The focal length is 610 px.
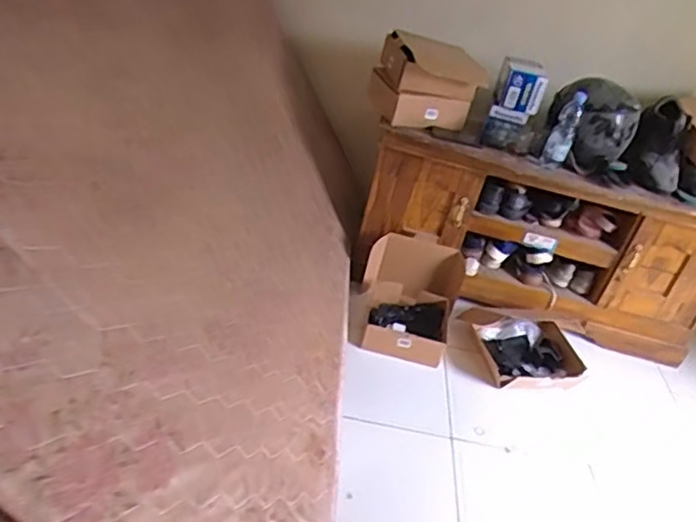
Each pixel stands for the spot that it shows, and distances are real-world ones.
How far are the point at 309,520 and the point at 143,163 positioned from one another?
29.21 inches

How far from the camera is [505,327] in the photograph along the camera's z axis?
6.312ft

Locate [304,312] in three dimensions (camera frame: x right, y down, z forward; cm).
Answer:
(-10.7, 12.9, 151.1)

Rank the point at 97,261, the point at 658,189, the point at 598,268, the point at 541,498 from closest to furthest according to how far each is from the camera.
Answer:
the point at 97,261
the point at 541,498
the point at 658,189
the point at 598,268

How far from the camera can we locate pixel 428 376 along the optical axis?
1752 mm

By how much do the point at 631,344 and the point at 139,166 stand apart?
65.23 inches

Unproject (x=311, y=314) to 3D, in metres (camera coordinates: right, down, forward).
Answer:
(-0.096, 0.139, 1.570)

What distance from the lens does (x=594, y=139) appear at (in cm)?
173.5

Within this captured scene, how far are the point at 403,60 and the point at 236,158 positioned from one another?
60.5 centimetres

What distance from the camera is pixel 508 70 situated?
5.738 feet

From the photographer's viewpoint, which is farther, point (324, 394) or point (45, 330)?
point (324, 394)

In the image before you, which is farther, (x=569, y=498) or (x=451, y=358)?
(x=451, y=358)

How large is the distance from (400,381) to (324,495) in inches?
20.80

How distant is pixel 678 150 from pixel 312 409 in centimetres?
124.7

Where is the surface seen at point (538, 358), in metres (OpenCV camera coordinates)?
(0.587, 0.300, 1.872)

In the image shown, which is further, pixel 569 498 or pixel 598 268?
pixel 598 268

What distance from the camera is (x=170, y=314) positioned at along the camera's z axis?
3.306 ft

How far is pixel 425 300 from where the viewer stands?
194.0 cm

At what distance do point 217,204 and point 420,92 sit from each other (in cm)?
72.2

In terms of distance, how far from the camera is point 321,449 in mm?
1310

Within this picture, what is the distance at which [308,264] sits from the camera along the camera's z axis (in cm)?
180.2

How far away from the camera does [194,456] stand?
954 millimetres

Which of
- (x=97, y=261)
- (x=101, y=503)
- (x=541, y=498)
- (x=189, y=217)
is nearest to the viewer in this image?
(x=101, y=503)
